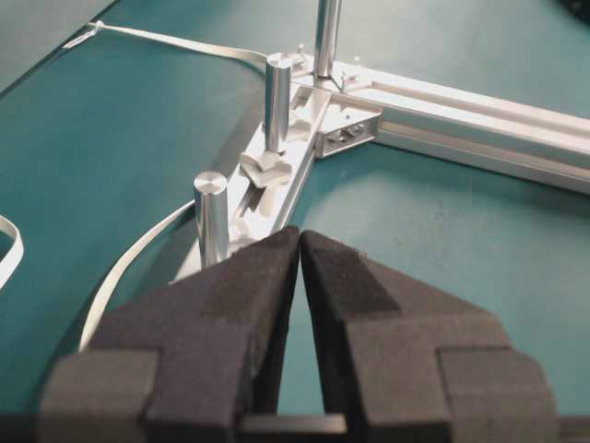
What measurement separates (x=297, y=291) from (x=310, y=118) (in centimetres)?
10.1

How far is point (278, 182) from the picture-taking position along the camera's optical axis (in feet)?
0.950

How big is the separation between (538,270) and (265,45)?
0.801 feet

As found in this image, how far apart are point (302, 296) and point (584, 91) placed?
0.891ft

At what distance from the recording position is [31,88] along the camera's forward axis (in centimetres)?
37.6

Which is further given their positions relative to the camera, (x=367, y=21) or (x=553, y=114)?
(x=367, y=21)

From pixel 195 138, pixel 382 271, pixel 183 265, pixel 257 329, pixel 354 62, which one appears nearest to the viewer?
pixel 257 329

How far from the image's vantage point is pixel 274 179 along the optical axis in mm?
287

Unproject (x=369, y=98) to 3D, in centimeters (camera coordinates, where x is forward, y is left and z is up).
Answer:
(33.6, -4.8, 6.8)

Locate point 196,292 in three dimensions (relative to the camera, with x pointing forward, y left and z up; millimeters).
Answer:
(104, 16, -13)

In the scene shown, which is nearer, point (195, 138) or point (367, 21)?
point (195, 138)

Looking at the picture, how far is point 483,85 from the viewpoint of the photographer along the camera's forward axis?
0.407m

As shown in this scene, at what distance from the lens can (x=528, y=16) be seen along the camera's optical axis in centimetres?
47.8

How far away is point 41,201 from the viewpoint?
1.014 ft

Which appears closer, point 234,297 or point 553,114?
point 234,297

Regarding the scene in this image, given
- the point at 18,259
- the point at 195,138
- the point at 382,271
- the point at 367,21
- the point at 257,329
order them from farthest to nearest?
1. the point at 367,21
2. the point at 195,138
3. the point at 18,259
4. the point at 382,271
5. the point at 257,329

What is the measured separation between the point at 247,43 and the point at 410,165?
160 mm

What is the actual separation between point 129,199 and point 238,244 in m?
0.088

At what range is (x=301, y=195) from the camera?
0.323 meters

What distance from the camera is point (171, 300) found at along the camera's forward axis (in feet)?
0.325

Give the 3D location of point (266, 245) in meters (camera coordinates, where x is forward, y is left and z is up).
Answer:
(0.142, 0.004, -0.007)

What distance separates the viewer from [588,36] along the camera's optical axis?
46.1 centimetres
